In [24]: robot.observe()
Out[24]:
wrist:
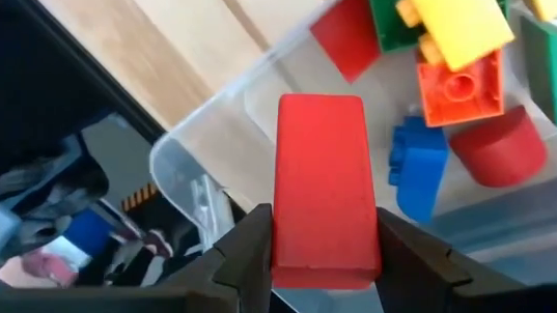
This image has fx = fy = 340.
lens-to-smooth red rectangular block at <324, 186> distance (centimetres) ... 10
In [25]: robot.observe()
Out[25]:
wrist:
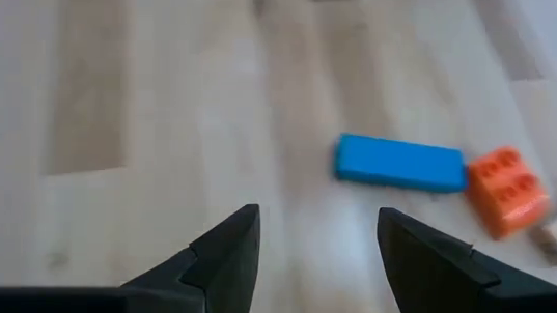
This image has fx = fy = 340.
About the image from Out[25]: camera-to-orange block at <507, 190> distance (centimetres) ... 19
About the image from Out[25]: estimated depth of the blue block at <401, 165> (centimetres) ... 19
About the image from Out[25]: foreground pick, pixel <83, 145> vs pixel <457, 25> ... pixel <83, 145>
